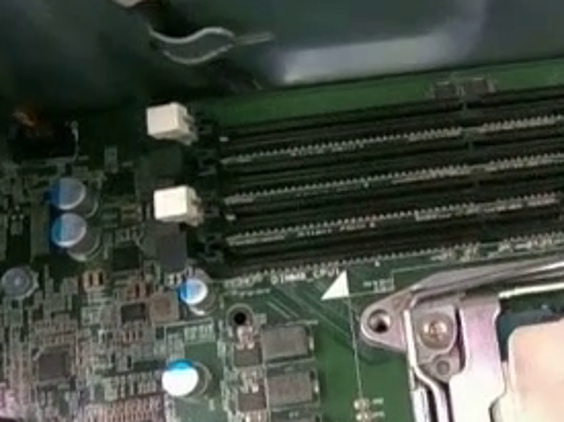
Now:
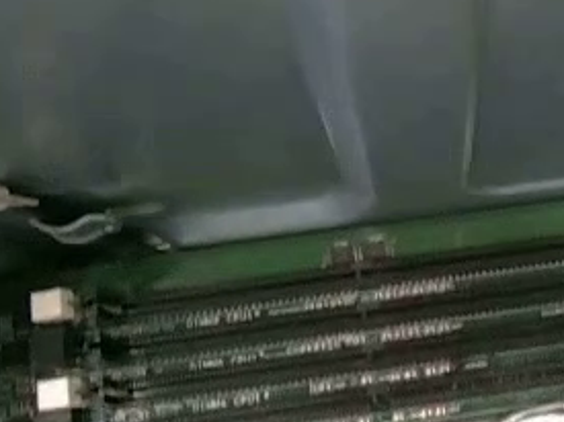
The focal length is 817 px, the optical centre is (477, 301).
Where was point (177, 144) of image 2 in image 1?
out of view
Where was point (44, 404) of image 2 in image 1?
[163, 213]
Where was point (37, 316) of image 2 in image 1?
[154, 129]
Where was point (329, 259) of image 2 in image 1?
[432, 95]
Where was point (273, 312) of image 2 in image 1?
[378, 144]
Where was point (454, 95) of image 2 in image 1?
out of view
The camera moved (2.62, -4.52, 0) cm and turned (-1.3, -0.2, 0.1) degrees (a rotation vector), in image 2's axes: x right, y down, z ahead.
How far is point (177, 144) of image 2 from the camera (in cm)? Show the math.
In image 1: out of view, so can't triangulate
Depth by eye ≈ 15.2 cm
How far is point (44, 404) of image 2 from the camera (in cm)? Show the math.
In image 1: (163, 213)
Lens distortion: small
With the camera's turn undone = (163, 213) rotated by (1.3, 0.2, -0.1) degrees = (165, 195)
Parallax in y = 195 - 404 = -209 px
Pixels from centre = 195 - 301 = -106 px
Depth = (focal length × move down - pixels from centre × move ahead) / parallax = (817 × (-4.52) - (-106) × 0) / (-209) = (-3692.84 - 0) / (-209) = -3692.84 / (-209) = 17.7 cm
